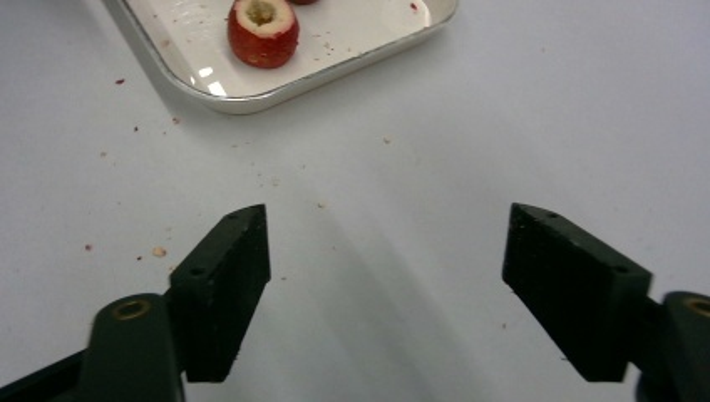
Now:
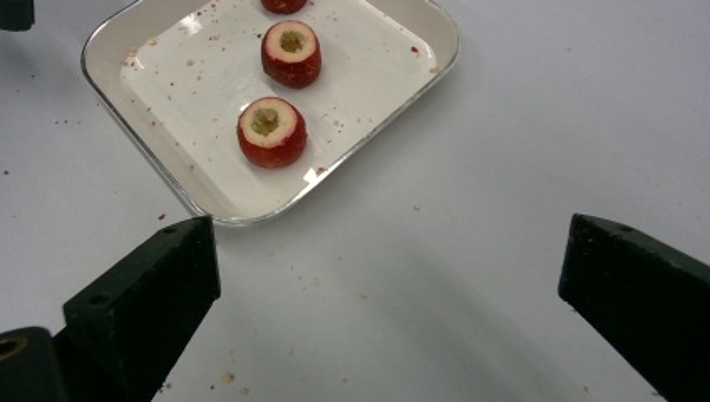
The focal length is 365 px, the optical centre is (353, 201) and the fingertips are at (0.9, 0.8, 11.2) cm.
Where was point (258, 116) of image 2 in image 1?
[254, 8]
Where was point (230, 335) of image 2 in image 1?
[171, 212]
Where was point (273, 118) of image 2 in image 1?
[269, 15]
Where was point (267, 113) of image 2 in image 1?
[264, 7]
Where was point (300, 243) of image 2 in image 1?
[266, 143]
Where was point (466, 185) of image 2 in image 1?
[435, 133]
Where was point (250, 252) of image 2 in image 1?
[212, 138]
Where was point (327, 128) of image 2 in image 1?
[317, 47]
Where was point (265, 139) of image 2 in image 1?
[257, 28]
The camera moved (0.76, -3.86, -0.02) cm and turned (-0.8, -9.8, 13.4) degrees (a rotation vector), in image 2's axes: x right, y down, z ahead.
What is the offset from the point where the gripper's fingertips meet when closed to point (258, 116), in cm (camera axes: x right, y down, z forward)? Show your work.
Same point in image 1: (254, 8)
Lens distortion: small
Corrected for the turn = (254, 8) rotated by (0.8, 9.8, -13.4) degrees = (277, 30)
Shift in y = 30 - 116 = -86 px
Pixels from centre = 30 - 201 = -171 px
Depth = (focal length * move down - pixels from centre * move ahead) / shift = (365 * (-3.86) - (-171) * (-0.02)) / (-86) = (-1408.9 - 3.42) / (-86) = -1412.32 / (-86) = 16.4 cm
Right of the camera = (x - centre x) * depth / focal length = (258 - 353) * 16.4 / 365 = -4.3 cm
Down from the camera = (y - centre y) * depth / focal length = (116 - 201) * 16.4 / 365 = -3.8 cm
Offset = (right, down, depth) - fingertips = (-4.3, -3.8, 16.4) - (0.9, 0.8, 11.2) = (-5.2, -4.6, 5.2) cm
Is that point where the fingertips would close? no
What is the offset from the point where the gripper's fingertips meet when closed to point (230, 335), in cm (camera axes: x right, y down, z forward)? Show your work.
Same point in image 1: (171, 212)
Lens distortion: small
Corrected for the turn = (171, 212) rotated by (0.8, 9.8, -13.4) degrees = (249, 239)
Shift in y = 239 - 335 = -96 px
Pixels from centre = 239 - 201 = 38 px
Depth = (focal length * move down - pixels from centre * move ahead) / shift = (365 * (-3.86) - 38 * (-0.02)) / (-96) = (-1408.9 - (-0.76)) / (-96) = -1408.14 / (-96) = 14.7 cm
Right of the camera = (x - centre x) * depth / focal length = (230 - 353) * 14.7 / 365 = -5.0 cm
Down from the camera = (y - centre y) * depth / focal length = (335 - 201) * 14.7 / 365 = 5.4 cm
Offset = (right, down, depth) - fingertips = (-5.0, 5.4, 14.7) - (0.9, 0.8, 11.2) = (-5.9, 4.6, 3.5) cm
Is that point where the fingertips would close? no
